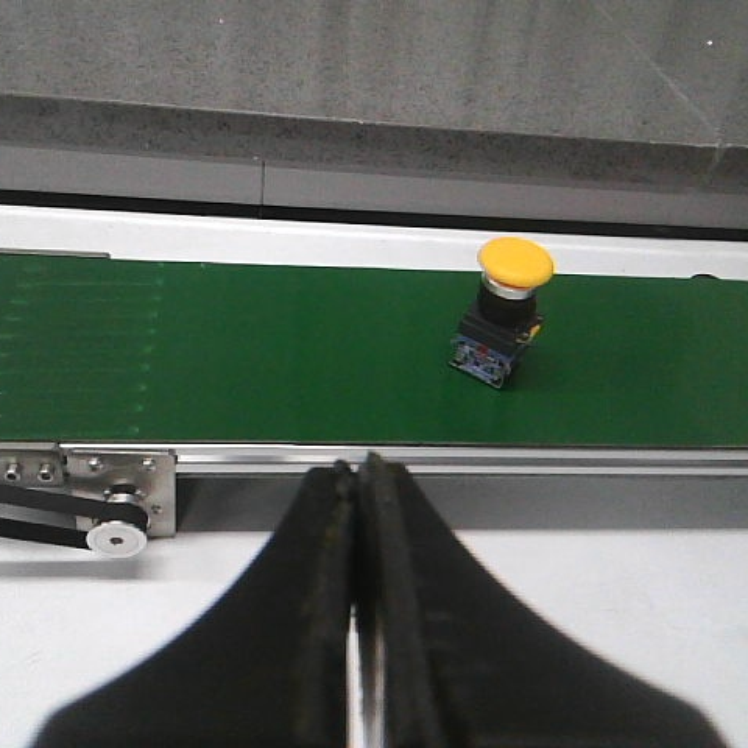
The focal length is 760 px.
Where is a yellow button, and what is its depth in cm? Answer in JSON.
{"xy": [518, 264], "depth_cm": 38.2}
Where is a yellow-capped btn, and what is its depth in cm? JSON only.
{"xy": [501, 323], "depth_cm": 39.0}
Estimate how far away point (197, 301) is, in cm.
44.7
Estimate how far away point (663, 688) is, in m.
0.372
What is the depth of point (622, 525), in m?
0.446
